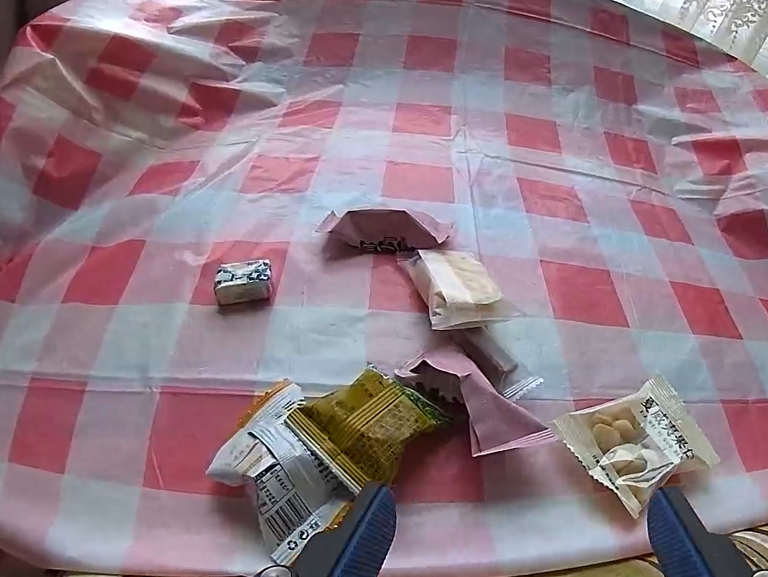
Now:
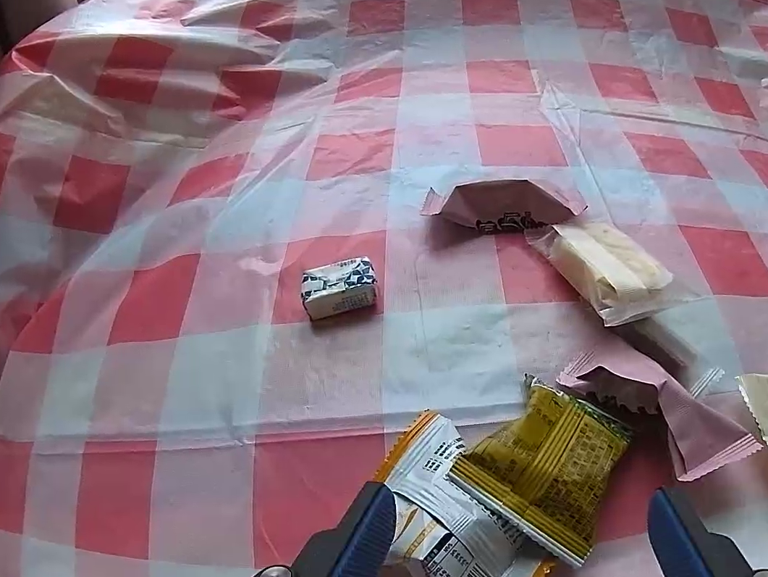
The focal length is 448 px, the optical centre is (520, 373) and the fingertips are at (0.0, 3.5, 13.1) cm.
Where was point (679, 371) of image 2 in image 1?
[497, 375]
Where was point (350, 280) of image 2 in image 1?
[251, 276]
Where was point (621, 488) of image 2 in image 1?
[433, 459]
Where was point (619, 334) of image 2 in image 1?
[454, 341]
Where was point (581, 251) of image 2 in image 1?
[431, 270]
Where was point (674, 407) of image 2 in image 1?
[475, 395]
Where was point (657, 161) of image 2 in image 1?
[540, 204]
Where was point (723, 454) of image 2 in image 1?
[518, 441]
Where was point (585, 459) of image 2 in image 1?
[391, 425]
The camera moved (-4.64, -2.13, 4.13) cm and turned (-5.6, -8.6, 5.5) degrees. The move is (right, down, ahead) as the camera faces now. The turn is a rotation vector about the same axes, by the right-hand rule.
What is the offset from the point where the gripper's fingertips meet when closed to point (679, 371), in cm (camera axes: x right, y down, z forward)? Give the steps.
In image 1: (497, 375)
Lens distortion: small
Corrected for the turn = (497, 375) rotated by (5.6, 8.6, -5.5) degrees = (563, 330)
Disparity in x = 563 - 679 = -116 px
Pixels from centre = 563 - 520 = 43 px
Depth = (focal length · move right - pixels from centre · move ahead) / disparity = (448 · (-4.64) - 43 · 4.13) / (-116) = (-2078.72 - 177.59) / (-116) = -2256.31 / (-116) = 19.5 cm
Right of the camera ≈ 7.3 cm
Down from the camera ≈ -0.1 cm
Offset = (right, down, depth) - fingertips = (7.3, -0.1, 19.5) - (0.0, 3.5, 13.1) = (7.3, -3.6, 6.4) cm
Between the fingers? no
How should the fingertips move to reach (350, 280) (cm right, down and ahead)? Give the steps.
In image 1: (251, 276)
Lens distortion: too large to triangulate
Estimated depth ≈ 18.5 cm
Right of the camera ≈ -7.5 cm
Down from the camera ≈ -4.1 cm
Offset = (right, down, depth) - fingertips = (-7.5, -4.1, 18.5) - (0.0, 3.5, 13.1) = (-7.5, -7.6, 5.4) cm
Between the fingers? no
